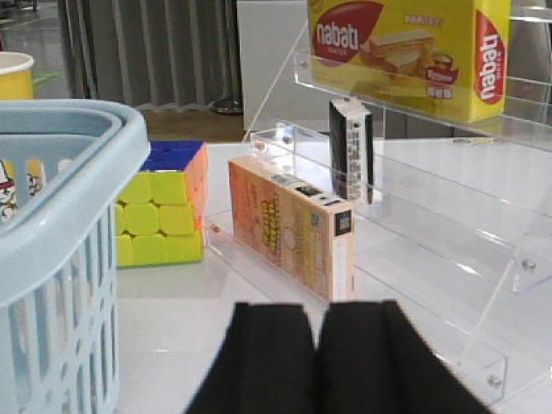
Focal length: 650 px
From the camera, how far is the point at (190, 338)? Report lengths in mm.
486 millimeters
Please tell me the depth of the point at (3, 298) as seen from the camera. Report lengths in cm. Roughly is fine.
21 centimeters
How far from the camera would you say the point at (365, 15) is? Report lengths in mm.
515 millimeters
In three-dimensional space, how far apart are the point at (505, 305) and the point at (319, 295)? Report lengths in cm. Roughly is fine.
14 centimeters
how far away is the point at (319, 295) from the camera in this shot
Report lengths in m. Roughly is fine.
0.51 meters
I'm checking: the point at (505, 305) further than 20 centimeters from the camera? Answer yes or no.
yes
